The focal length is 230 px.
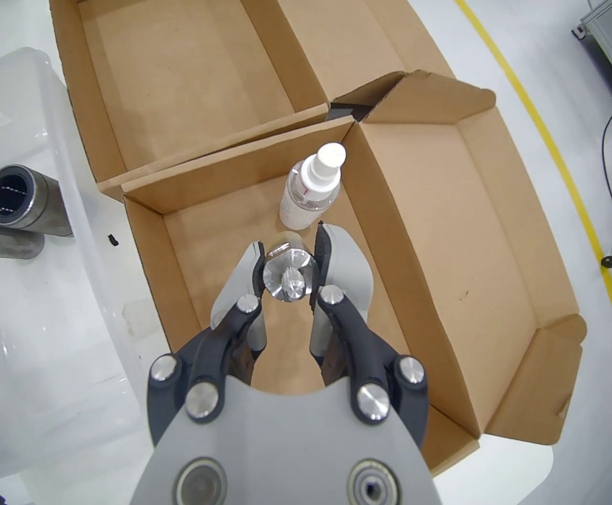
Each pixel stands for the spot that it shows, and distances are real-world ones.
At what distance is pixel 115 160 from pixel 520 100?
74.32 inches

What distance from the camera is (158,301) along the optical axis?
0.174 m

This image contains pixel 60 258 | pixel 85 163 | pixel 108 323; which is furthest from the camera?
pixel 60 258

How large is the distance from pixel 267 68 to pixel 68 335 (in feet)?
1.224

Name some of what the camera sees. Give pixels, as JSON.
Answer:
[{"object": "metal fitting", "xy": [286, 281]}]

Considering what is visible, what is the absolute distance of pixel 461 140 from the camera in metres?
0.306

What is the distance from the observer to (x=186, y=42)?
0.267 meters

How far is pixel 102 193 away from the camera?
17.9cm

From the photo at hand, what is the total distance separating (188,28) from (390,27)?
0.953 feet

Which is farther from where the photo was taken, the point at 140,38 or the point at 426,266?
the point at 140,38

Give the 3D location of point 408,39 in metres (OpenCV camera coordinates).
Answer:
(0.166, -0.308, 0.325)

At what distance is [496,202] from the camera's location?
304 mm

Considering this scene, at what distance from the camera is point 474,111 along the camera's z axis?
29.5 cm

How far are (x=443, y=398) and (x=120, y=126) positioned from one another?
458 mm

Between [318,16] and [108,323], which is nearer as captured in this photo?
[108,323]

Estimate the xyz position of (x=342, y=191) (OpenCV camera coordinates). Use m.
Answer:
(0.050, -0.061, 0.271)

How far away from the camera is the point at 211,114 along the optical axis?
0.855ft

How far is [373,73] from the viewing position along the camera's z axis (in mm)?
264
